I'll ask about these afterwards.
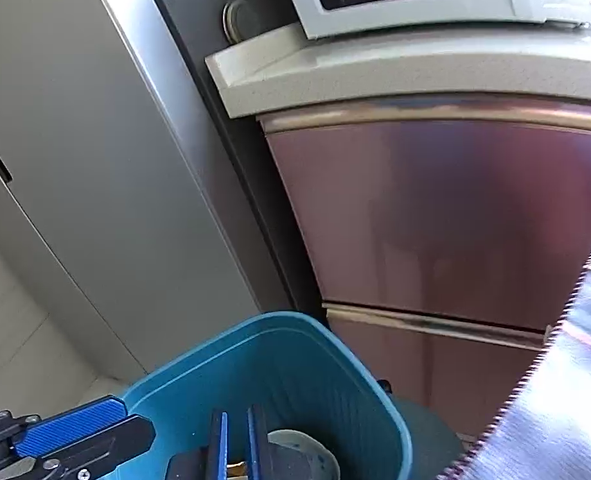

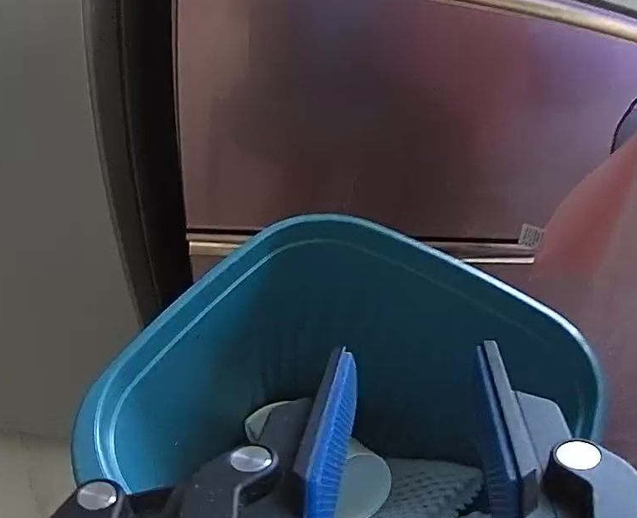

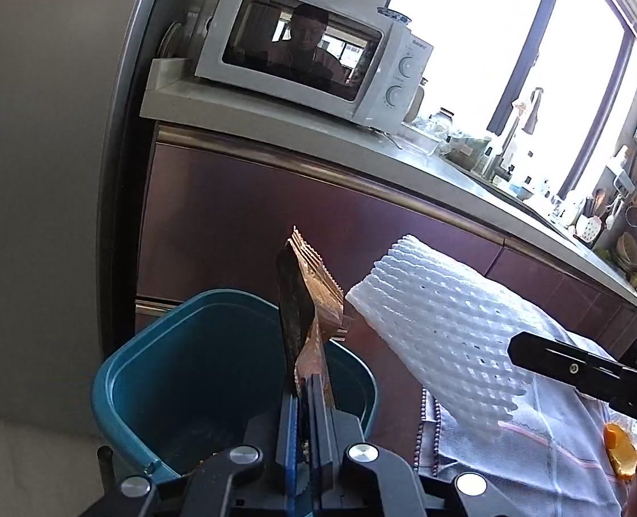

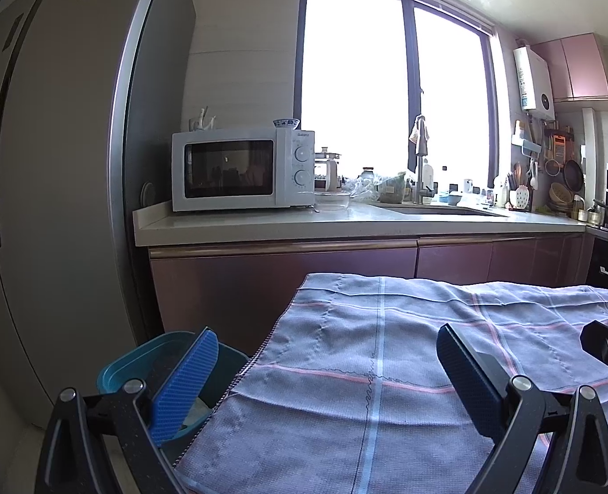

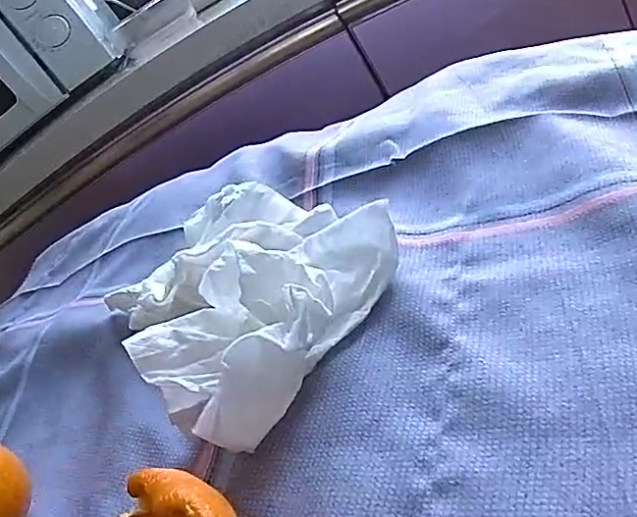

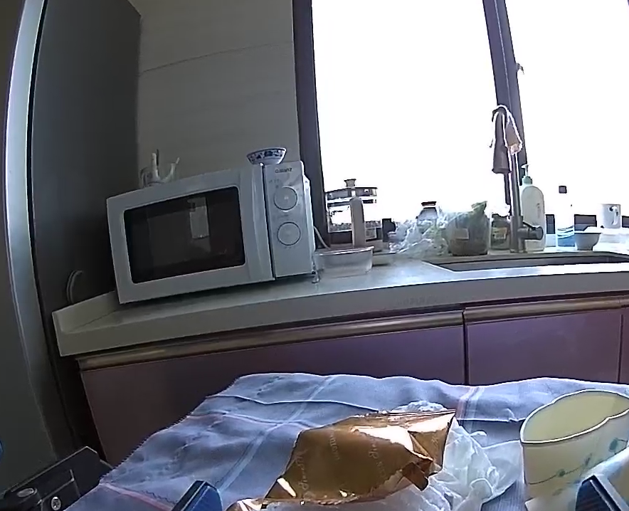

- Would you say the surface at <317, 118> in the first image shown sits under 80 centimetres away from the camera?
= yes
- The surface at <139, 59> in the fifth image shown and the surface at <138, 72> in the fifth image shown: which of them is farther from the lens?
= surface at <139, 59> in the fifth image shown
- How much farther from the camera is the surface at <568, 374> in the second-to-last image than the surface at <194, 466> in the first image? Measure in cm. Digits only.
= 7.0
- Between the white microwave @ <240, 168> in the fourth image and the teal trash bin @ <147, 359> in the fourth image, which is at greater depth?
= white microwave
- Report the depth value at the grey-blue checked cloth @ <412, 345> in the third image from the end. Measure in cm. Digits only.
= 28.3
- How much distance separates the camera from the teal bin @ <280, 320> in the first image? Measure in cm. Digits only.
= 30.3
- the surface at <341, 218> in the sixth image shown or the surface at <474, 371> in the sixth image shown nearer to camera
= surface at <474, 371> in the sixth image shown
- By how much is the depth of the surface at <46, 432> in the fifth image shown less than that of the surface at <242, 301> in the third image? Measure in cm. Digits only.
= 7.2
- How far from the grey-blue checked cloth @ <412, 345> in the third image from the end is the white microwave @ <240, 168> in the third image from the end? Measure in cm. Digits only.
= 68.4
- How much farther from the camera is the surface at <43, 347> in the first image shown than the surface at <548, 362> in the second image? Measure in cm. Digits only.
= 96.4
